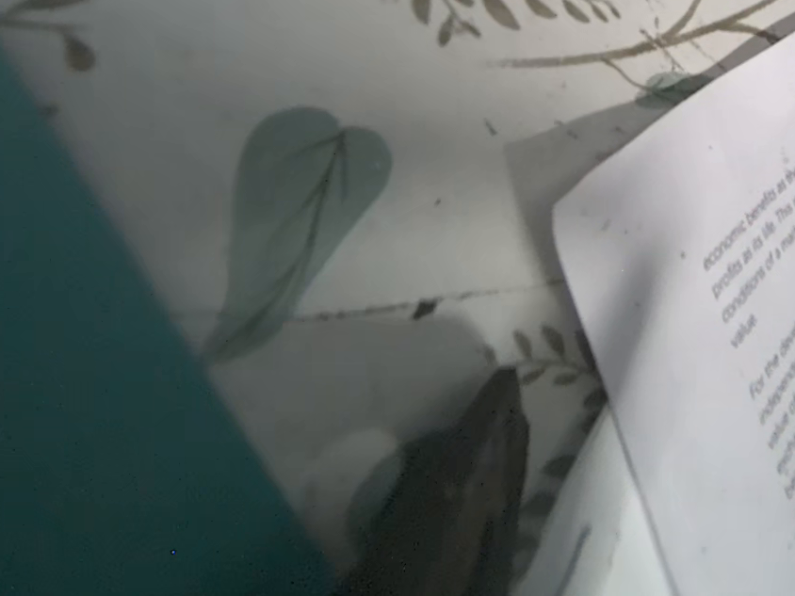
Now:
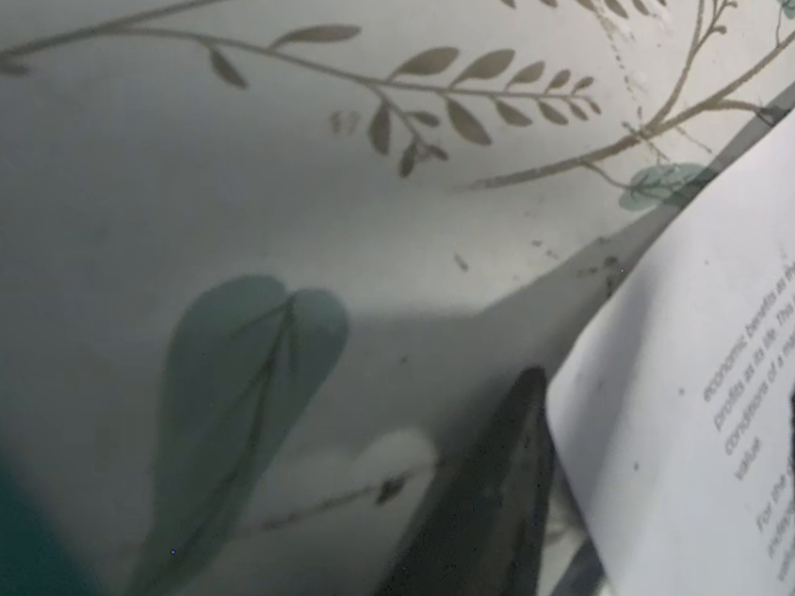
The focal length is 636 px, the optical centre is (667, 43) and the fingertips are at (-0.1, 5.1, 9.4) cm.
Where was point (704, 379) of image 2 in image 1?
[703, 250]
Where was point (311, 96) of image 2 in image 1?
out of view
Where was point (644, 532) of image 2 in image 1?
[640, 364]
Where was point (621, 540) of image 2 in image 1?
[618, 365]
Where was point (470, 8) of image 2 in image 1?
out of view
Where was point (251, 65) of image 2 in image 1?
out of view
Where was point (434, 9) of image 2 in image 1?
out of view
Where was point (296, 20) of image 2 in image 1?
out of view
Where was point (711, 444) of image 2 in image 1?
[708, 308]
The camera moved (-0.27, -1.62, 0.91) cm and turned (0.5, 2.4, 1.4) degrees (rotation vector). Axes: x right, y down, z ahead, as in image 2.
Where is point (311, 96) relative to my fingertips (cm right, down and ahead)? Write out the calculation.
In image 1: out of view, so can't triangulate
Estimated depth ~ 8.7 cm
Right of the camera = (x - centre x) * depth / focal length = (311 - 667) * 8.7 / 636 = -4.9 cm
Down from the camera = (y - centre y) * depth / focal length = (96 - 43) * 8.7 / 636 = 0.7 cm
From the fingertips = (right, down, depth) - fingertips = (-4.9, 0.7, 8.7) - (-0.1, 5.1, 9.4) = (-4.8, -4.4, -0.7) cm
Would the fingertips close on that exact spot? no
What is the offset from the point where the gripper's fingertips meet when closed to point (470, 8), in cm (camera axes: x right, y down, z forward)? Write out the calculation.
In image 1: out of view, so can't triangulate
Estimated depth ~ 10.7 cm
Right of the camera = (x - centre x) * depth / focal length = (470 - 667) * 10.7 / 636 = -3.3 cm
Down from the camera = (y - centre y) * depth / focal length = (8 - 43) * 10.7 / 636 = -0.6 cm
From the fingertips = (right, down, depth) - fingertips = (-3.3, -0.6, 10.7) - (-0.1, 5.1, 9.4) = (-3.2, -5.7, 1.3) cm
Would the fingertips close on that exact spot? no
